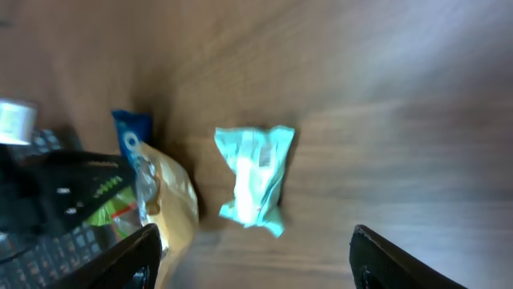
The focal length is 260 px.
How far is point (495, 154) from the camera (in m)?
0.18
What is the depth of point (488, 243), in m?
0.20
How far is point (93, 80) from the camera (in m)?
0.50
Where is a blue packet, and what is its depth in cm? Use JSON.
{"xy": [134, 124], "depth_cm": 39.5}
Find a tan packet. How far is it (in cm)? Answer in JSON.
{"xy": [171, 207], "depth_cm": 36.0}
